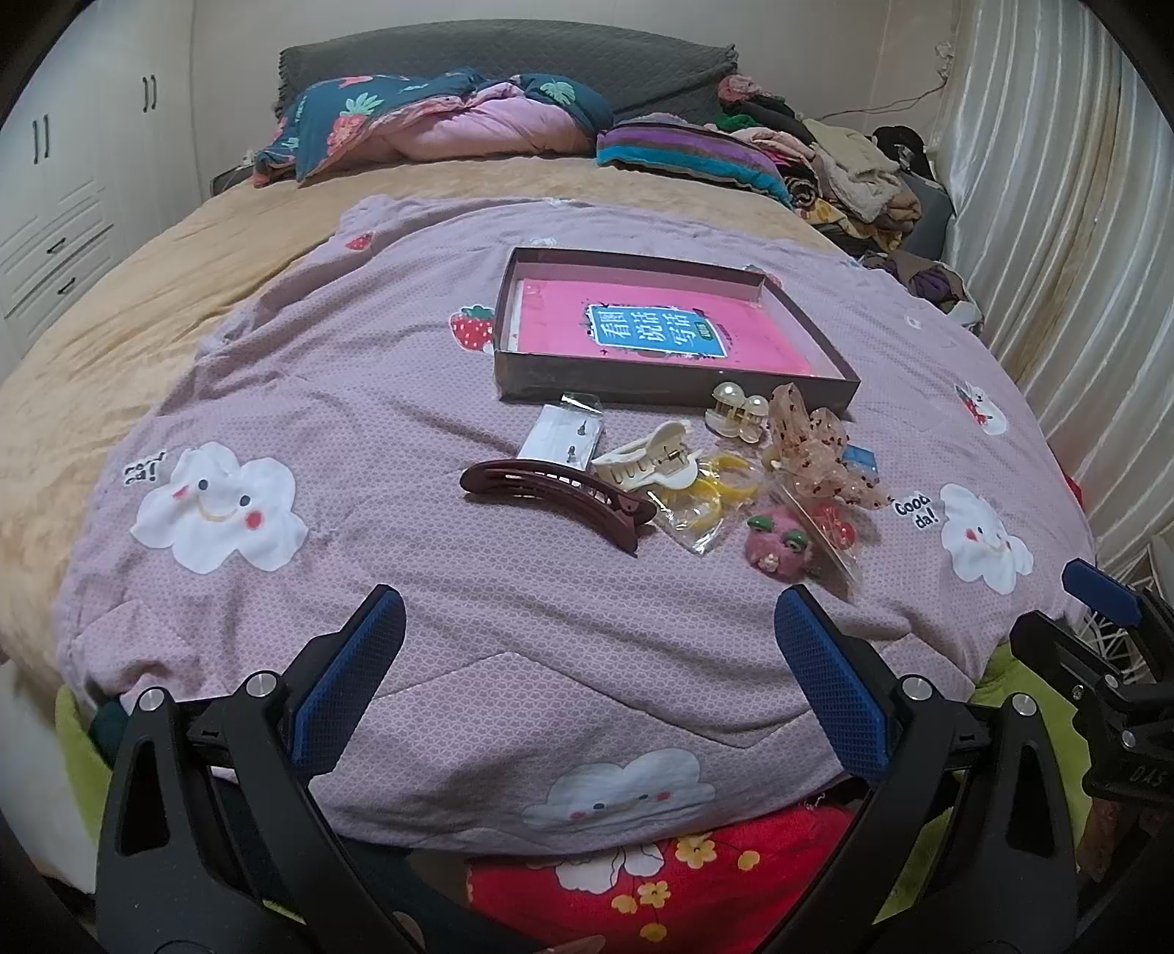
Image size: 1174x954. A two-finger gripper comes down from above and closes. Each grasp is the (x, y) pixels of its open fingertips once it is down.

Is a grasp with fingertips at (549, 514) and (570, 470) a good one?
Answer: Yes

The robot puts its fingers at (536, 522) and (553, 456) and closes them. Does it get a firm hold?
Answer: Yes

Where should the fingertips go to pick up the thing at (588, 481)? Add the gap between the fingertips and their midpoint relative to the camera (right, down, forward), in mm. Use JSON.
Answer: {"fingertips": [[542, 521], [579, 465]], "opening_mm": 47, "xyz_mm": [-14, 13, 255]}

